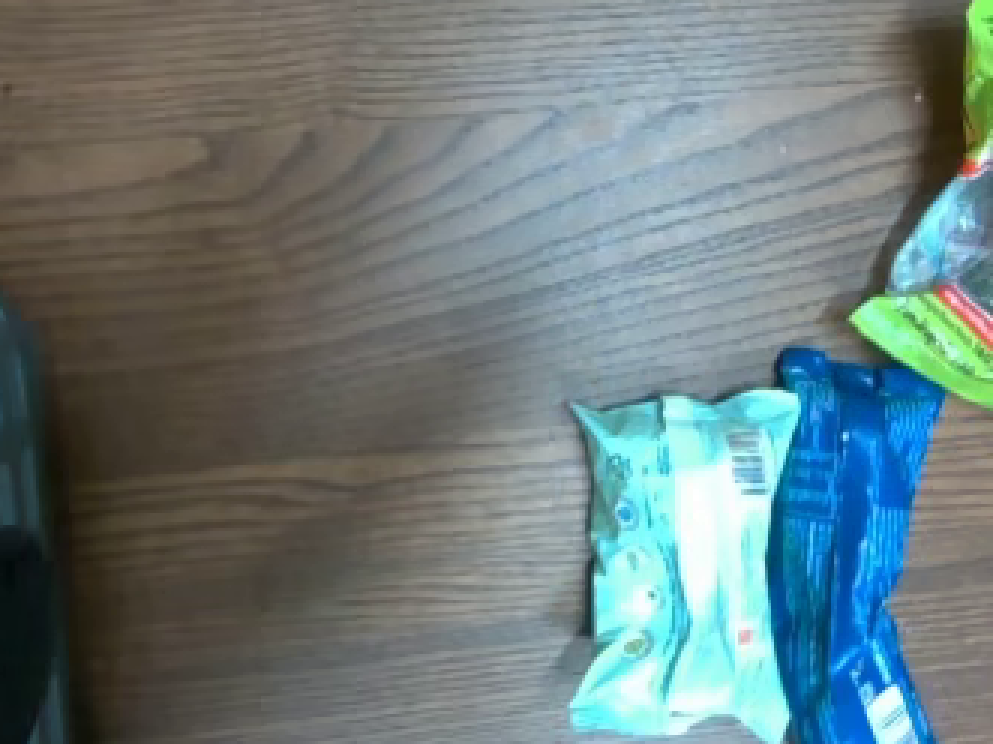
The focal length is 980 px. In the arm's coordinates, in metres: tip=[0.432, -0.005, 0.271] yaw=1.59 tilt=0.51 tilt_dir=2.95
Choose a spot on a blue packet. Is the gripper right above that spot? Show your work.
Blue packet: pixel (853, 475)
Where the gripper would land: (463, 355)
Gap right in the image: about 0.141 m
Gap up in the image: about -0.042 m
Image right, in the arm's axes = (cos(yaw), sin(yaw)) = (cos(1.59), sin(1.59)) = (-0.019, 1.000)
Image up, in the arm's axes = (-sin(yaw), cos(yaw)) = (-1.000, -0.019)
Move = gap right * image right + gap up * image up = 0.141 * (-0.019, 1.000) + (-0.042) * (-1.000, -0.019) = (0.039, 0.142) m
Goal = tip + move = (0.432, -0.005) + (0.039, 0.142) = (0.471, 0.137) m
Length of the move = sqrt(0.039^2 + 0.142^2) = 0.147 m
Lined up (within 0.02 m)? 0.147 >= 0.02, so no
